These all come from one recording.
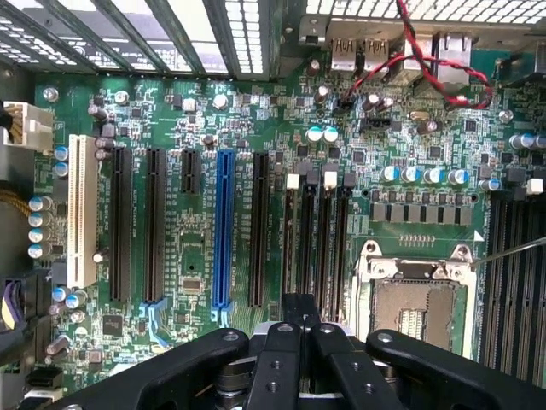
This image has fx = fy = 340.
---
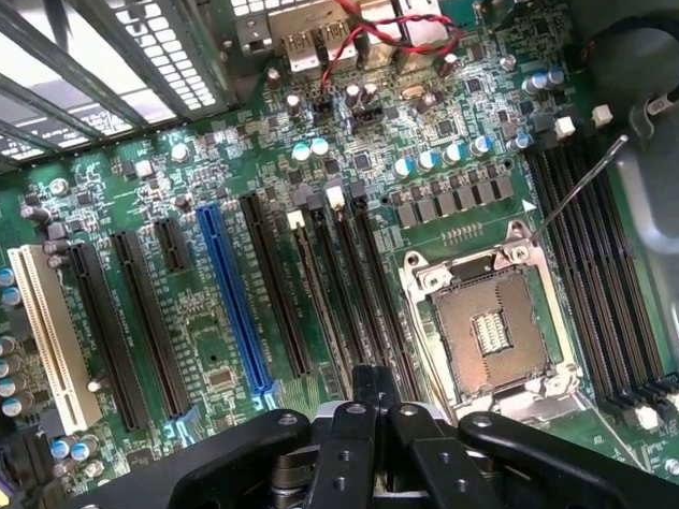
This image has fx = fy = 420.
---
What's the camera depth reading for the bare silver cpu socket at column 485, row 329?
8.4 inches

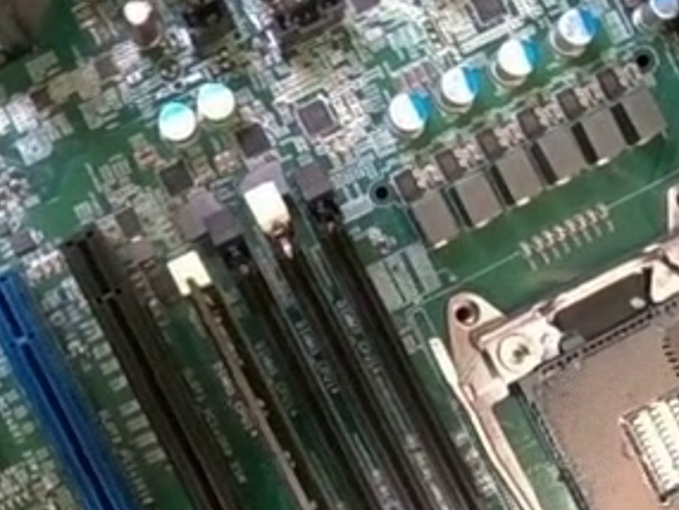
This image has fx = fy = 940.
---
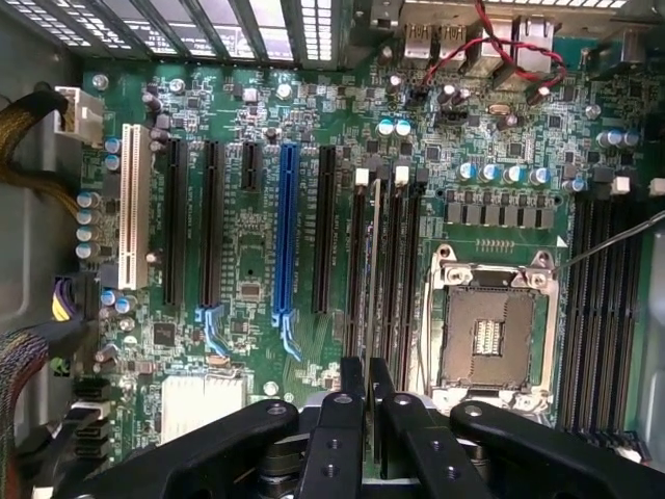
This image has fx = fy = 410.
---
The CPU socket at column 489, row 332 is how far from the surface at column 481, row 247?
1.9 inches

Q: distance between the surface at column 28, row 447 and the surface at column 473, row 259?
10.3 inches

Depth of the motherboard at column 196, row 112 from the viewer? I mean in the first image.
7.8 inches

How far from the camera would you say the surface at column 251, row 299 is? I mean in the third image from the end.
8.1 inches

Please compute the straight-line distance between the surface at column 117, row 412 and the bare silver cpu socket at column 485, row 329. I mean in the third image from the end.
7.3 inches

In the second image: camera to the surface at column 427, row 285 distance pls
8.1 inches

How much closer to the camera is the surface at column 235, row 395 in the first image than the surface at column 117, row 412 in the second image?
3.9 inches

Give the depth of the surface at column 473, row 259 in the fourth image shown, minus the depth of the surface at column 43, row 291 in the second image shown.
1.8 inches

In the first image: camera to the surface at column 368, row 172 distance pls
7.9 inches

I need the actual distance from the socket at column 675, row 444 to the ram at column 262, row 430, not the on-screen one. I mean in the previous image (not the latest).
3.6 inches

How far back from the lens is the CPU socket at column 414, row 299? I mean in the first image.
8.0 inches

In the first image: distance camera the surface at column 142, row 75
7.8 inches

